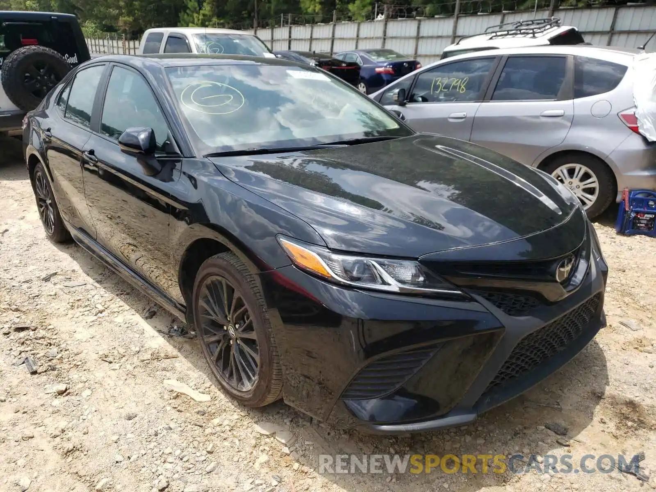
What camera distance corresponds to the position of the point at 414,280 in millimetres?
1933

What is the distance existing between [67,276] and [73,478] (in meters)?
2.21

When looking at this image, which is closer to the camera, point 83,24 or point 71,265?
point 71,265

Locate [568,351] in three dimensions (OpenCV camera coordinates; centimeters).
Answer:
(108, 47, 233)

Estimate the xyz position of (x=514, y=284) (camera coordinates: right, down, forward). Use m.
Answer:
(0.71, 0.15, 1.98)

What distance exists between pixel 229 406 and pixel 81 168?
203 cm

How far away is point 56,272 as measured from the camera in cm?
414

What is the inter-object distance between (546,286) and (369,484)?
1075 mm

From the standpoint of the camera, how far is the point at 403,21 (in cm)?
2188

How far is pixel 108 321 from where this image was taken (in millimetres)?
3420

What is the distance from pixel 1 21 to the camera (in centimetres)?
720

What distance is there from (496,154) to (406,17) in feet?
82.9

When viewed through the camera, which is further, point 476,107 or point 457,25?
point 457,25

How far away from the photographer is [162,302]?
3.02 m

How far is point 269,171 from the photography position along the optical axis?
250 cm

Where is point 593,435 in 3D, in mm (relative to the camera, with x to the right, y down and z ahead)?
(1194, 852, 2330)

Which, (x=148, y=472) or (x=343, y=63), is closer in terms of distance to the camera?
(x=148, y=472)

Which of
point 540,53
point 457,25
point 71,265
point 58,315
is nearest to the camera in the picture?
point 58,315

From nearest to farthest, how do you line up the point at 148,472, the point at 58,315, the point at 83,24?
1. the point at 148,472
2. the point at 58,315
3. the point at 83,24

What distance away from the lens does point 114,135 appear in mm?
3299

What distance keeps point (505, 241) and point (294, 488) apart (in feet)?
4.31

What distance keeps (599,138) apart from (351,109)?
2684mm

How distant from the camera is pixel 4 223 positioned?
523 centimetres
